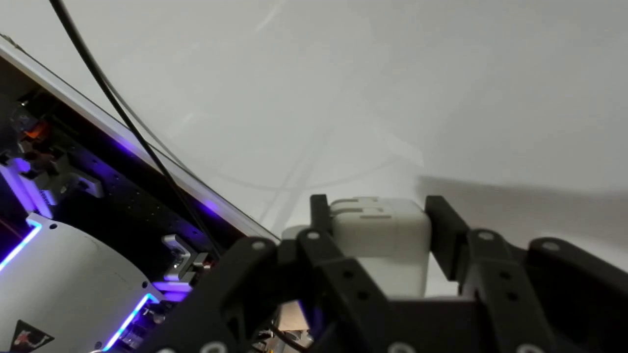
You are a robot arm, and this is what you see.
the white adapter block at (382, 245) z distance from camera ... 15.2 cm
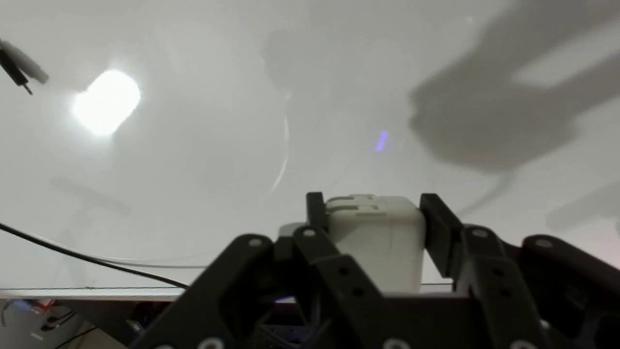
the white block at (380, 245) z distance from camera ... 14.8 cm
